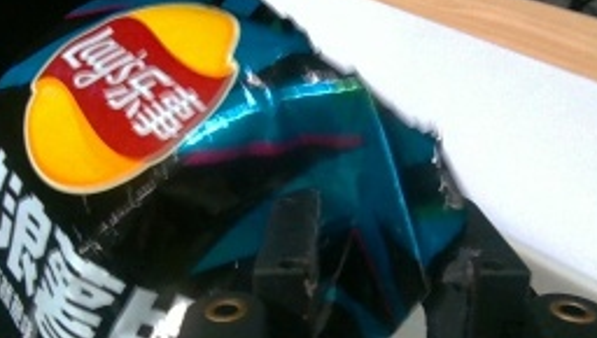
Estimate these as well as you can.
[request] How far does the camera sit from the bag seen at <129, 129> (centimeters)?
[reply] 10.9 centimeters.
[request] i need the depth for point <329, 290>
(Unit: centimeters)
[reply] 11.3 centimeters.
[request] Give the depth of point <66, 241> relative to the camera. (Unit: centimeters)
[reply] 10.9 centimeters.
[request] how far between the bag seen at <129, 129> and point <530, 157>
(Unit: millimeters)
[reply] 204 millimeters.
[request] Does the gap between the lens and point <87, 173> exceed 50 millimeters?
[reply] Yes.
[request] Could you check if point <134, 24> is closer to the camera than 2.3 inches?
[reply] No.
